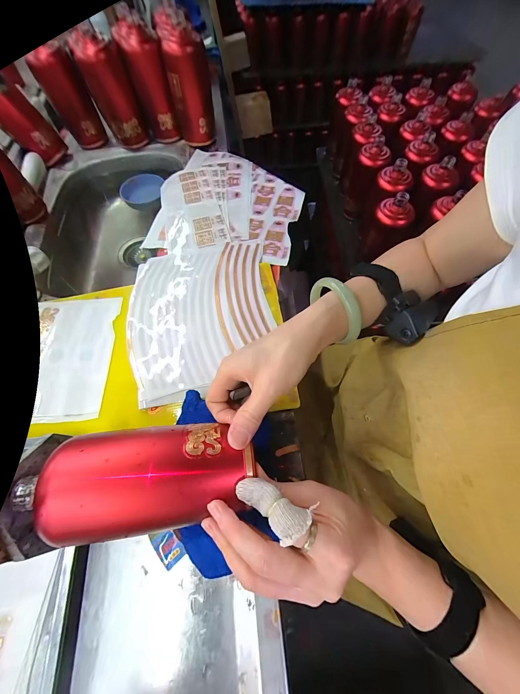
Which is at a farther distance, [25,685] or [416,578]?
[25,685]

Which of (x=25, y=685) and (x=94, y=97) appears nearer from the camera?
(x=25, y=685)

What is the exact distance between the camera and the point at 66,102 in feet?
1.879

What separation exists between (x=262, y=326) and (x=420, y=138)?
695 millimetres

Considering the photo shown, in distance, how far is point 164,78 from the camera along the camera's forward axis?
0.511 m

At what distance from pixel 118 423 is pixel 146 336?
123mm

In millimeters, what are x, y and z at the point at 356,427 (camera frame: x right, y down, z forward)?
(122, 103, 328)

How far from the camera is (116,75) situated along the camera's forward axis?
52.0 cm

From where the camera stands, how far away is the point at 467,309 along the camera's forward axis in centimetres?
19.5

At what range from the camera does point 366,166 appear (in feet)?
2.073

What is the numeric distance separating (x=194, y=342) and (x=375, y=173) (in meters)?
0.617

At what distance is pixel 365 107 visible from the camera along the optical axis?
0.727 m

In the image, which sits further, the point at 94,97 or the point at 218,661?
the point at 94,97

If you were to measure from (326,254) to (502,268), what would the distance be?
0.962m

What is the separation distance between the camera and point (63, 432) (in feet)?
1.097

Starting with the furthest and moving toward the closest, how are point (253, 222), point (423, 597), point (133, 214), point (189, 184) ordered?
point (133, 214)
point (189, 184)
point (253, 222)
point (423, 597)

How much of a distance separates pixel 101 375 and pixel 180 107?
0.598 metres

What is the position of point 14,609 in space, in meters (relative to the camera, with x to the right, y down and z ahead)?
(-0.251, 0.269, 0.264)

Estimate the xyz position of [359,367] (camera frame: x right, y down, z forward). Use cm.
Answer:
(15.3, 3.1, 39.7)

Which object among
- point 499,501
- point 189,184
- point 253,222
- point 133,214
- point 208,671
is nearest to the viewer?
point 499,501

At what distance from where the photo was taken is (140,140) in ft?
2.016

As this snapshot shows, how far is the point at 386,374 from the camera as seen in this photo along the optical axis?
321 mm

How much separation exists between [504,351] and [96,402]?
42.6 centimetres
